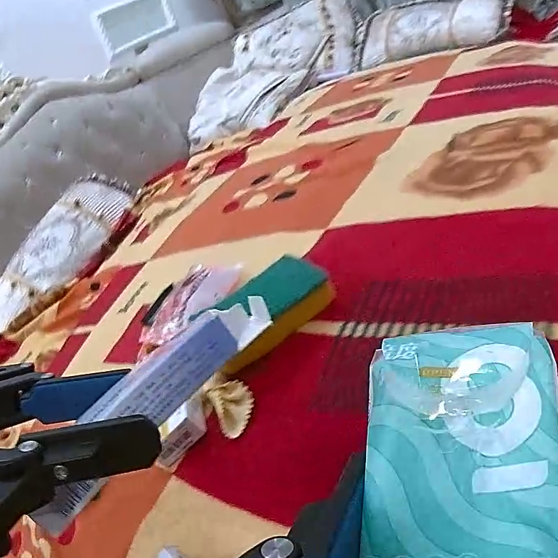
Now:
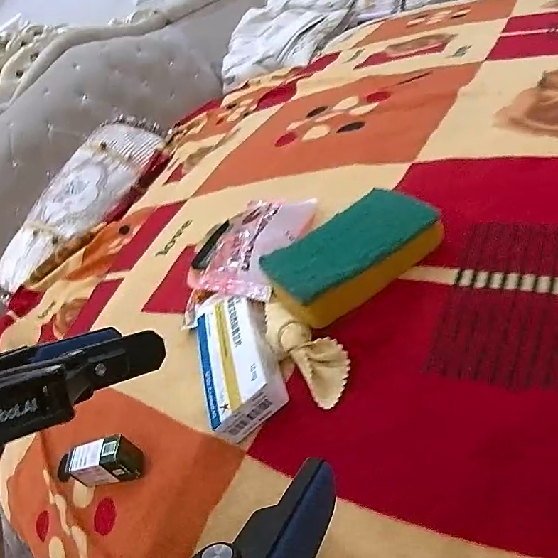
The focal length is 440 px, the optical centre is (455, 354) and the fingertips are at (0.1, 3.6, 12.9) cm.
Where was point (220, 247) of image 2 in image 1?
[164, 306]
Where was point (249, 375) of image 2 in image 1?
[176, 412]
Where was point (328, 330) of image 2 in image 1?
[238, 375]
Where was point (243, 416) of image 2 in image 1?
[170, 444]
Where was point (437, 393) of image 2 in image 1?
[314, 426]
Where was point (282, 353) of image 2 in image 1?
[203, 394]
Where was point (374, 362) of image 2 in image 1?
[271, 400]
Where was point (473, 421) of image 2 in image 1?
[337, 446]
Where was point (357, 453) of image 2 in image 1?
[252, 475]
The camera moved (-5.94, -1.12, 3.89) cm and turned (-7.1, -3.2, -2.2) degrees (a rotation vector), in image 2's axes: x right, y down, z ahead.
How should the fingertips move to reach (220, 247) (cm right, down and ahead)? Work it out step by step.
Same point in image 1: (164, 306)
Lens distortion: too large to triangulate
Estimated depth ≈ 29.1 cm
Right of the camera ≈ -17.7 cm
Down from the camera ≈ -8.1 cm
Offset = (right, down, depth) - fingertips = (-17.7, -8.1, 29.1) - (0.1, 3.6, 12.9) = (-17.8, -11.7, 16.2) cm
Would closing now pinch that exact spot? no
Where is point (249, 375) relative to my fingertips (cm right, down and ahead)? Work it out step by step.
Same point in image 1: (176, 412)
Lens distortion: too large to triangulate
Estimated depth ≈ 21.4 cm
Right of the camera ≈ -10.9 cm
Down from the camera ≈ 1.1 cm
Offset = (right, down, depth) - fingertips = (-10.9, 1.1, 21.4) - (0.1, 3.6, 12.9) = (-11.0, -2.5, 8.5) cm
Would closing now pinch that exact spot? no
